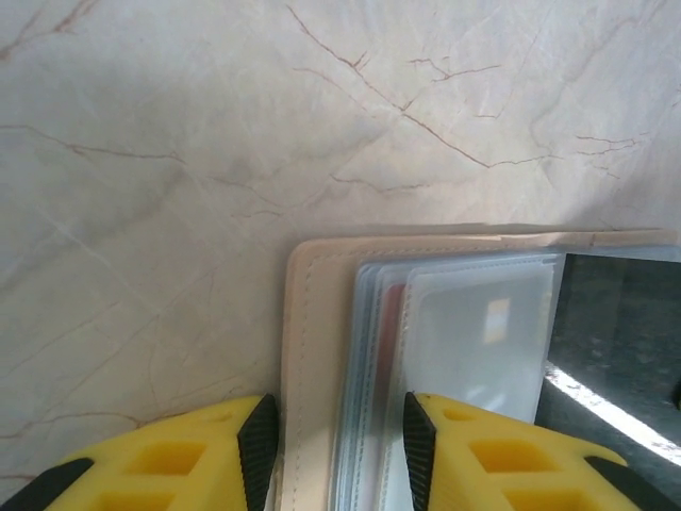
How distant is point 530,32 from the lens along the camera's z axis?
4.00 inches

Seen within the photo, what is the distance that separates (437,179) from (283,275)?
4.3cm

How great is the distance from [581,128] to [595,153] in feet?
0.04

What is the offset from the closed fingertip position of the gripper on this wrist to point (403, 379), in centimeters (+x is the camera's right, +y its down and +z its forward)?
(1.6, -0.6, 0.6)

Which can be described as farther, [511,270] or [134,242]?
[511,270]

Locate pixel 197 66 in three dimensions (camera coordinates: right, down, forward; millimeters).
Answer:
(-23, -31, 68)

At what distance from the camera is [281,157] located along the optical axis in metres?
0.08

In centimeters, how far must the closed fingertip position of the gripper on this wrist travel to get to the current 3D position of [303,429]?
0.8

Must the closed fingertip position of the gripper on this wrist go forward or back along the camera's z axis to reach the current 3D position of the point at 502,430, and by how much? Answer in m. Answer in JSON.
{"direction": "back", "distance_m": 0.022}

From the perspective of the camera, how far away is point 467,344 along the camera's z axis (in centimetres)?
10.8

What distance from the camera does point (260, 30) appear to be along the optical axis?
7.2 cm

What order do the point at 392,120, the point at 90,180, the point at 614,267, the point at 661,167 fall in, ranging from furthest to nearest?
the point at 661,167
the point at 614,267
the point at 392,120
the point at 90,180

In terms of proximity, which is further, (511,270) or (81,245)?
(511,270)

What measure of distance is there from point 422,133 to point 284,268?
0.04 m

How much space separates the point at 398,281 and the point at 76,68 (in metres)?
0.07

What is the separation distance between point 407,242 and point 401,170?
0.054ft

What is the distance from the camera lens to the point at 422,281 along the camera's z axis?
0.315ft

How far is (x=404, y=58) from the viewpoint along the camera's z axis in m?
0.09

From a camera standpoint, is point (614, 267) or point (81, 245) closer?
point (81, 245)

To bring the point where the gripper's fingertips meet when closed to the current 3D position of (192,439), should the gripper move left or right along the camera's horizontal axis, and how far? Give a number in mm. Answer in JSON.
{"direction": "left", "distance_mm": 24}

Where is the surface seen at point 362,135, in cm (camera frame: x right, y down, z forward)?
(0.6, -2.5, 8.6)

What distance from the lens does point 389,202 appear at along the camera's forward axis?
9.4 centimetres

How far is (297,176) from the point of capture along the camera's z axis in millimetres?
82

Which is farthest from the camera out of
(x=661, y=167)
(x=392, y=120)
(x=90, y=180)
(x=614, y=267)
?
(x=661, y=167)

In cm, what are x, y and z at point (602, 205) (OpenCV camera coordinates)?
(8.7, -1.7, 13.5)

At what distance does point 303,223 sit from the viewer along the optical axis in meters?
0.09
